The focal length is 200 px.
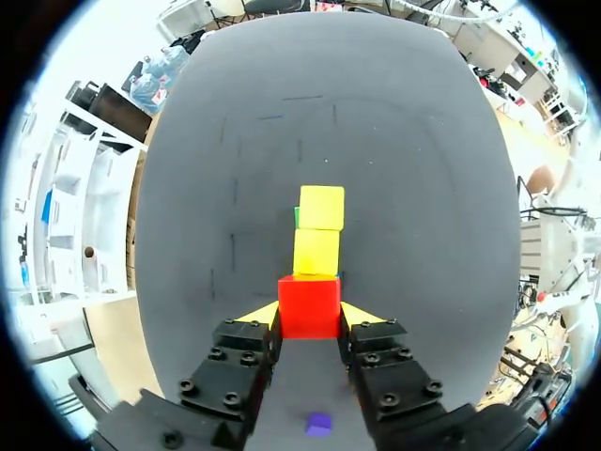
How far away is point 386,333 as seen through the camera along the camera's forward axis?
6.7 centimetres

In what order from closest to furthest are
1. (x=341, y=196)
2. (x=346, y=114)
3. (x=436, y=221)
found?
(x=341, y=196)
(x=436, y=221)
(x=346, y=114)

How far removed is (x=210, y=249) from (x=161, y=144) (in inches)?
9.11

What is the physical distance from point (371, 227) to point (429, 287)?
108 millimetres

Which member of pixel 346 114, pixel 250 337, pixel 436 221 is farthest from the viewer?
pixel 346 114

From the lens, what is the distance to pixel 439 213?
0.211m

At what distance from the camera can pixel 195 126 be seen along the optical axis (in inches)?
9.98

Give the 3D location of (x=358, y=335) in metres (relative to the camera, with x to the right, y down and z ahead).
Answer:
(0.019, 0.042, 0.068)

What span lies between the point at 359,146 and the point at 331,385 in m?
0.316

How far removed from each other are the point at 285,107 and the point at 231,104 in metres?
0.093

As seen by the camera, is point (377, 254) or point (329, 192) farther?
point (377, 254)

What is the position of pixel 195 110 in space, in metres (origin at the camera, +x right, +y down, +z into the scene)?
(-0.200, -0.209, 0.258)

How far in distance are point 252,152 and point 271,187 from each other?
0.059 meters

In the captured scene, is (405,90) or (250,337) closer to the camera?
(250,337)

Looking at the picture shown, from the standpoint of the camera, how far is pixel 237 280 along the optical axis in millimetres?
226

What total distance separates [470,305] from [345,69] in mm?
410

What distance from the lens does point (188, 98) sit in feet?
0.869

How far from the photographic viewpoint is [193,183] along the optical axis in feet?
0.796

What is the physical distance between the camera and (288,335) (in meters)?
0.093

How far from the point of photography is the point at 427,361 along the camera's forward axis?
0.636 feet

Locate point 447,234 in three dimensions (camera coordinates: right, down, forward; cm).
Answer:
(17.6, 0.6, 20.8)

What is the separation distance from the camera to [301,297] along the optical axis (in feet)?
0.332

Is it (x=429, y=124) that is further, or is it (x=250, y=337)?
(x=429, y=124)
